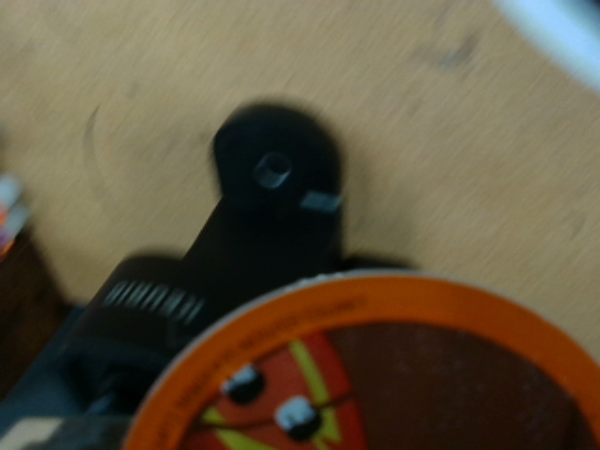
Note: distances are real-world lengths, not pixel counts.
distance between the spot at pixel (162, 212) and the spot at pixel (165, 299)	32.9 centimeters
distance camera to the spot at pixel (4, 38)	53.4 centimeters
nearest pick (the spot at pixel (162, 212), the spot at pixel (165, 299))	the spot at pixel (165, 299)
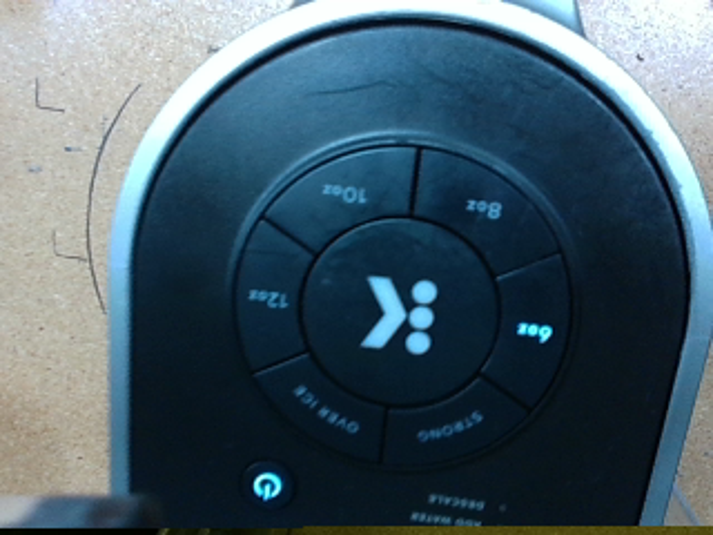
distance between the spot at pixel (326, 375) and the spot at pixel (480, 435)	3.4 centimeters
distance camera to the spot at pixel (573, 50)	11.9 centimeters
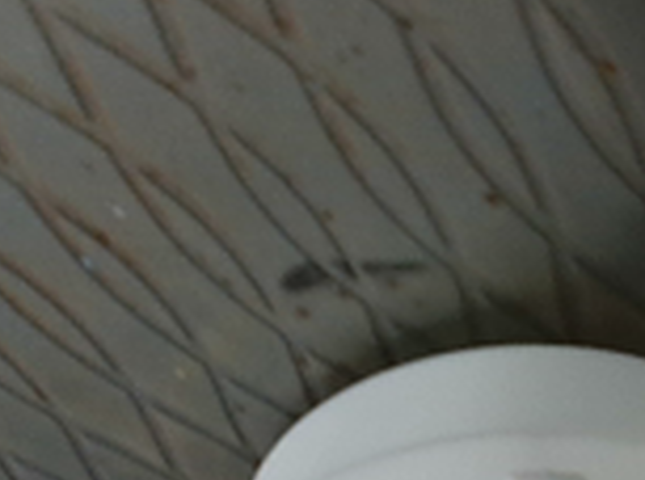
distance between the spot at pixel (6, 23) and the spot at pixel (512, 221)	4.6 centimeters
distance camera to the spot at pixel (174, 406)	14.0 centimeters
